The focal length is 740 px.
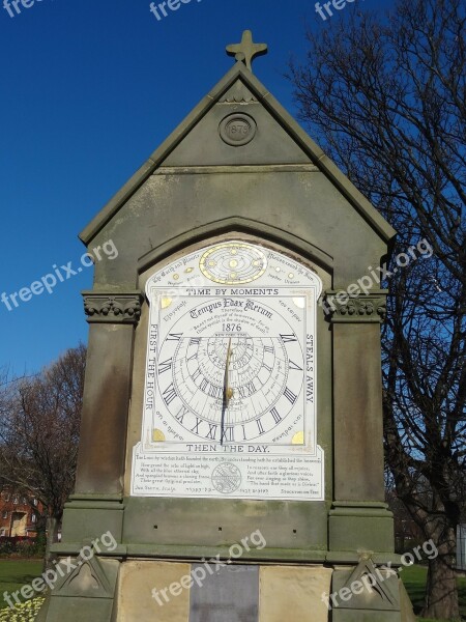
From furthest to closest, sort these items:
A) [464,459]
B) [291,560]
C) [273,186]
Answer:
[464,459], [273,186], [291,560]

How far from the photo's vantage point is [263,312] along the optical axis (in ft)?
28.3

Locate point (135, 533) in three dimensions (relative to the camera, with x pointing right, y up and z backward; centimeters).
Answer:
(-105, -237, -795)

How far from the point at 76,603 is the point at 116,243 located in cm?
409

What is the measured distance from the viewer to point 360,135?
1941cm

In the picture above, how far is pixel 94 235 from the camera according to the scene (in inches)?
360

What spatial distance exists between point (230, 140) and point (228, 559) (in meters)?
5.02

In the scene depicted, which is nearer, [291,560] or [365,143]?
[291,560]

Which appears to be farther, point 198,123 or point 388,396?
point 388,396

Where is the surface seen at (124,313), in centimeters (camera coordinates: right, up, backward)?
(-126, -3, -870)

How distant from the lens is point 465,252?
53.9 feet

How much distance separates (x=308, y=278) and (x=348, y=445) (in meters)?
1.99

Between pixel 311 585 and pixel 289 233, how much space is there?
3.92 m

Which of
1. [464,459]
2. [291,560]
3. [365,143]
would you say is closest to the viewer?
[291,560]

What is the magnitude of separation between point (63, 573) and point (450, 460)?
420 inches

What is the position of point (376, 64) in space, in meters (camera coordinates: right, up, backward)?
(3.60, 6.17, -18.67)

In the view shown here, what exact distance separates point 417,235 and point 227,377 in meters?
10.9

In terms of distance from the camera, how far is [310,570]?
7605 mm

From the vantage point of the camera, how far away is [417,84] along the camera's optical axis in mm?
17984

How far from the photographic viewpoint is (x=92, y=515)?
7980mm

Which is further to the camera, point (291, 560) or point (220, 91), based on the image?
point (220, 91)

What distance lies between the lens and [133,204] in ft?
30.2

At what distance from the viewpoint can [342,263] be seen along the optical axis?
863cm
